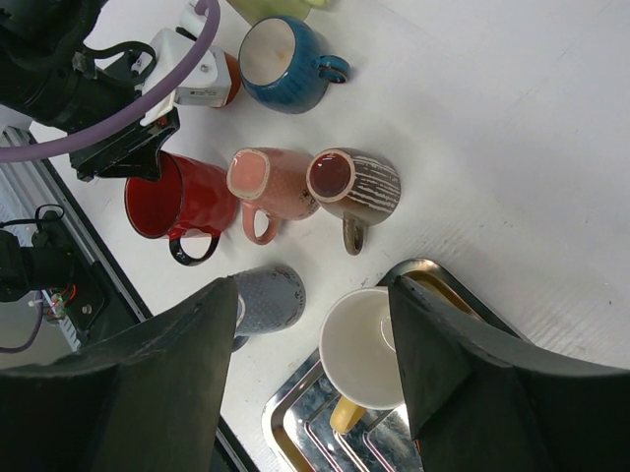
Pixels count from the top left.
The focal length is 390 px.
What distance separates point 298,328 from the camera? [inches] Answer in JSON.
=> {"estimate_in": 16}
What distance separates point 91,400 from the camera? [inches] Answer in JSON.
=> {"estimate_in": 2}
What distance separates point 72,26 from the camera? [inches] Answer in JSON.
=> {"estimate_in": 9}
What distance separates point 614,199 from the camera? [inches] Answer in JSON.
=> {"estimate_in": 11}
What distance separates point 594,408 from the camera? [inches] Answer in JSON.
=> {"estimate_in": 2}
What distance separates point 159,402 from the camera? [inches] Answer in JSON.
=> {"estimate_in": 3}
